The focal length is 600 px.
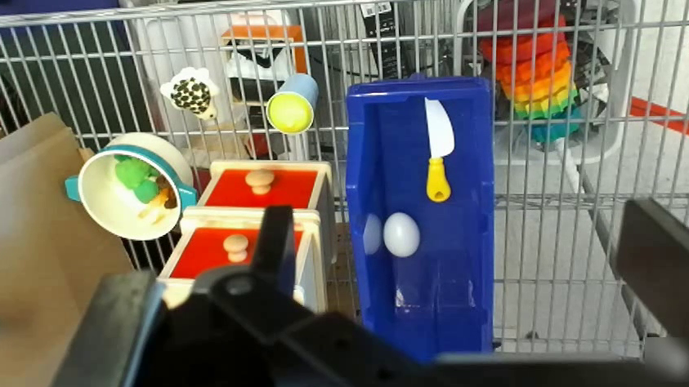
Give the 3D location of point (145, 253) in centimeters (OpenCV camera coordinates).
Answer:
(-28.0, 8.4, 85.4)

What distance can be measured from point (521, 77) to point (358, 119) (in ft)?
1.67

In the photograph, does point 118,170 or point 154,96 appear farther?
point 154,96

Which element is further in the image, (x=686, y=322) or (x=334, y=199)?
(x=334, y=199)

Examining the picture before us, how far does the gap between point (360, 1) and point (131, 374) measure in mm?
572

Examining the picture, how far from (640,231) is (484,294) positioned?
535 mm

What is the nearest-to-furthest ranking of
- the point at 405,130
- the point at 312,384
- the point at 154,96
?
the point at 312,384
the point at 405,130
the point at 154,96

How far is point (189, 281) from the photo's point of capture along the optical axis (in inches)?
21.36

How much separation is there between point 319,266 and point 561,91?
0.59m

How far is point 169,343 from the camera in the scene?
0.11 m

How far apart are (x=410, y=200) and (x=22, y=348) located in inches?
19.09

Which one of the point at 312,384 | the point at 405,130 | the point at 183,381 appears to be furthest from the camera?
the point at 405,130

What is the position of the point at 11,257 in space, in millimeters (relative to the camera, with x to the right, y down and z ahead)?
(-377, 72, 687)

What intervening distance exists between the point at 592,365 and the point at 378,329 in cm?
57.5

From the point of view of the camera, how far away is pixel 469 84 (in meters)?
0.57

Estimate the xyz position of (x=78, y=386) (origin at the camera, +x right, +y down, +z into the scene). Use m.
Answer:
(-0.039, 0.028, 0.090)

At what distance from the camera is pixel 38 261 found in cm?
71.6

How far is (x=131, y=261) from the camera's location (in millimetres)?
838

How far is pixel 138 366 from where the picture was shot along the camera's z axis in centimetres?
9.5

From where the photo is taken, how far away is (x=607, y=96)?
1058 millimetres

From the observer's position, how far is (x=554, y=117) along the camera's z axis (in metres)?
1.02

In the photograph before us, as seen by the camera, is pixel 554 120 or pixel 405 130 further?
pixel 554 120

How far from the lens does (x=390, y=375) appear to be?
0.09 metres
